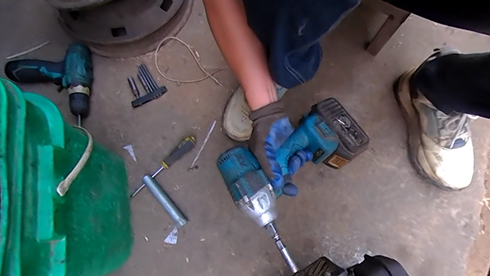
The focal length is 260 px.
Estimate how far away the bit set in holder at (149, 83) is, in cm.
65.8
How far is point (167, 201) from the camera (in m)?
0.561
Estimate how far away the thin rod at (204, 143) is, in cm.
61.3
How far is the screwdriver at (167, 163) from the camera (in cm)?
59.0
